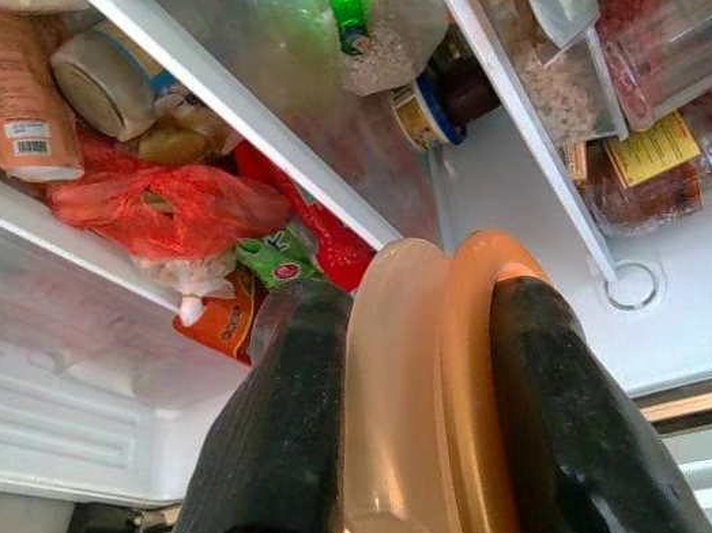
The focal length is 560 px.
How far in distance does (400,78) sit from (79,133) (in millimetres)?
313

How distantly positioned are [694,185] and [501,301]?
0.44 metres

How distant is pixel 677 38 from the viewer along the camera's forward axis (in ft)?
1.07

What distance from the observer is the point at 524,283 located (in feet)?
0.28

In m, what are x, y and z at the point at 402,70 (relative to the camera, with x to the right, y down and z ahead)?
(0.048, -0.203, 0.573)

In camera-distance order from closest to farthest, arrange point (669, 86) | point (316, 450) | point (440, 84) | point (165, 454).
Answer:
point (316, 450), point (669, 86), point (440, 84), point (165, 454)

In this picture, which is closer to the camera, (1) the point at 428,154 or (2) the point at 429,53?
(2) the point at 429,53

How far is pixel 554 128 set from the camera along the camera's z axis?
1.260 feet

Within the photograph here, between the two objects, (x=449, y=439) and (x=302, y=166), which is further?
(x=302, y=166)

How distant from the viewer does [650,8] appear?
32.4 cm

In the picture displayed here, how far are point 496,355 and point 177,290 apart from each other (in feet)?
1.52

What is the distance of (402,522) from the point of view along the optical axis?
2.57 inches

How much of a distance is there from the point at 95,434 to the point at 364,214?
498 millimetres

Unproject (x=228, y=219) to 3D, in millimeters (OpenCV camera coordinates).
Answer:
(-112, -41, 488)

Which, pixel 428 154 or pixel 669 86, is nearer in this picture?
pixel 669 86

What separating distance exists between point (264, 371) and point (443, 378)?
0.02 metres

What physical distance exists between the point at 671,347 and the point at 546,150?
0.760 ft

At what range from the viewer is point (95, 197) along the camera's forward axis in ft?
1.49

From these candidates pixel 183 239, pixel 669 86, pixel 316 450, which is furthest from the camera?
pixel 183 239

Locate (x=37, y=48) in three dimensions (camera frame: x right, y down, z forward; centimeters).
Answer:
(-23.2, -15.9, 41.0)

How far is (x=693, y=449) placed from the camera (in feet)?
1.45

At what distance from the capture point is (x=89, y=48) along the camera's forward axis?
1.363 feet

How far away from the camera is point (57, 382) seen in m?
0.69
